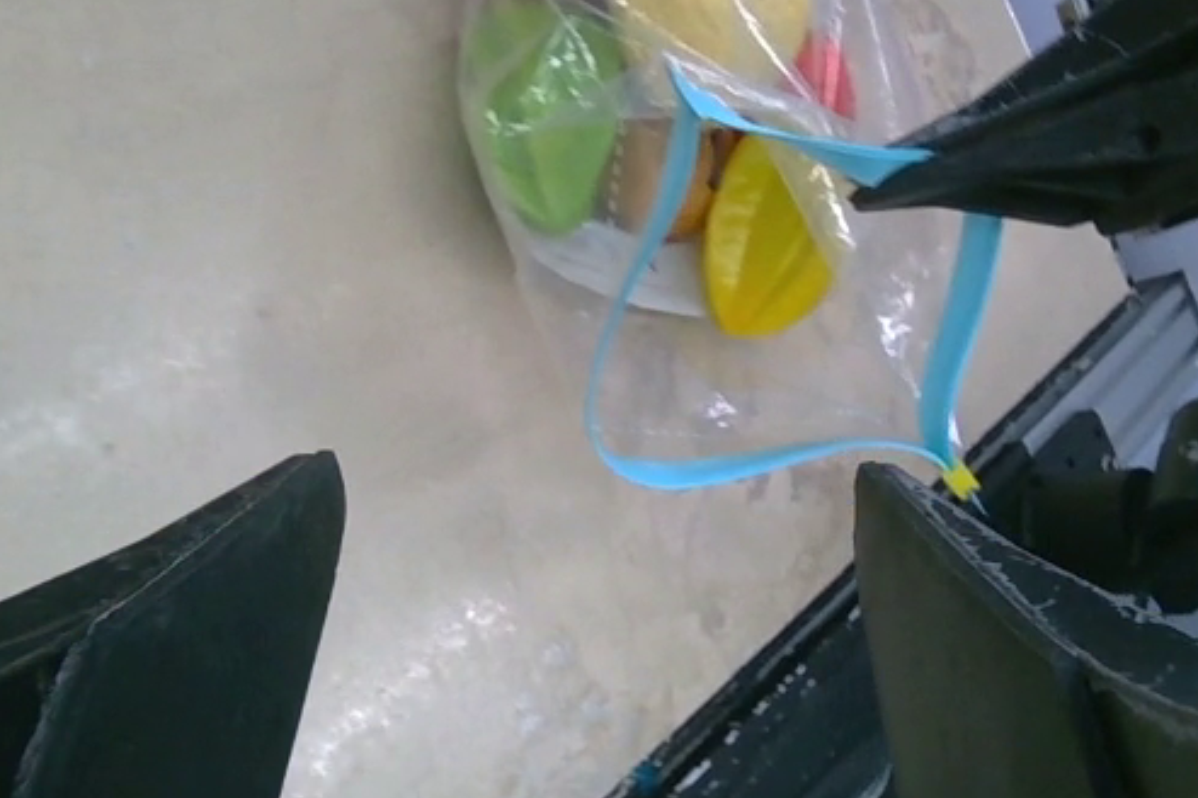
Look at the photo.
In terms of the image's left and right, which way does the teal zip strip go to reach the food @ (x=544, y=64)?
Left

Say whether the bag @ (x=772, y=372) appears up or down from the food in the image.
Down

The food stays where it is. Does the bag @ (x=772, y=372) need to be moved left or right to reach it?
Left

To place the bag @ (x=772, y=372) at the teal zip strip, would a person move it down or up in the picture?
Up

Would getting the teal zip strip to the bag @ (x=772, y=372) involve moving it closer to the camera or farther from the camera?
Farther

Would the food turn out too wide for fingers spreading to 4 inches?
No

